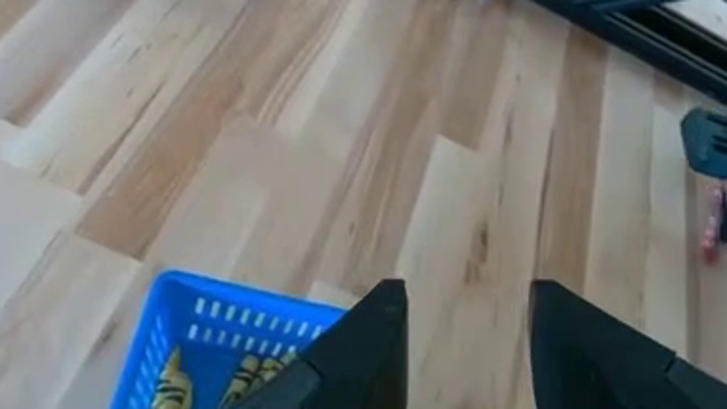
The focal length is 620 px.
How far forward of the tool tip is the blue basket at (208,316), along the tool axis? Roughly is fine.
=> About 6 in.
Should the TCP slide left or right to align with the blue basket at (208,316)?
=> Left.
